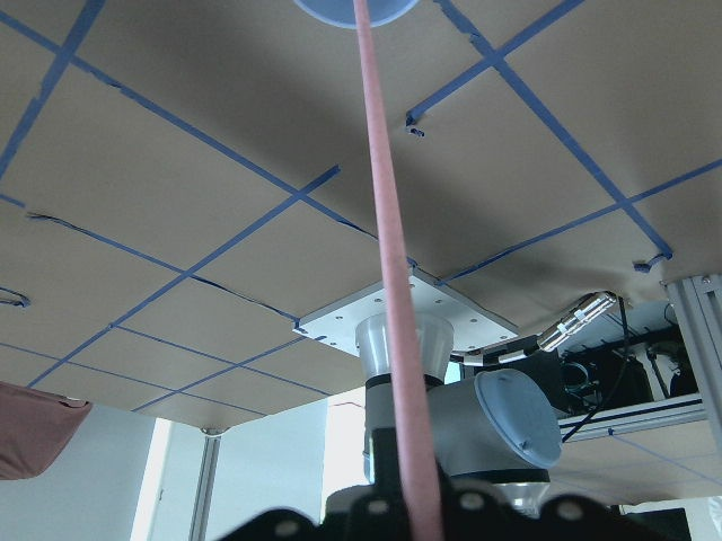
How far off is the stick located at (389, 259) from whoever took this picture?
0.164 m
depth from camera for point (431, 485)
0.119 m
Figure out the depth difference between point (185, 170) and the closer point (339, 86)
0.093 m
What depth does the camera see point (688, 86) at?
0.419 m
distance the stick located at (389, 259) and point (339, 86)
0.304 m
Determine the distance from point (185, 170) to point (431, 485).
0.471 m
